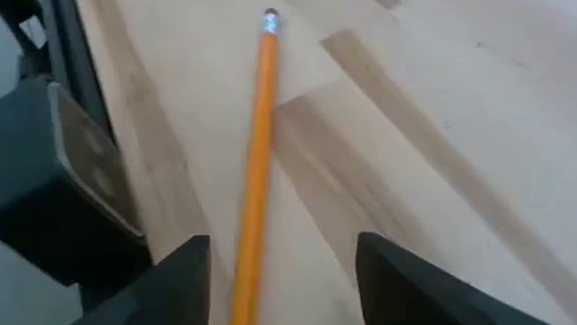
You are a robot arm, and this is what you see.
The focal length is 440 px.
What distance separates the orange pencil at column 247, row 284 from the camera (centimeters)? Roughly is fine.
Roughly 14 centimetres.
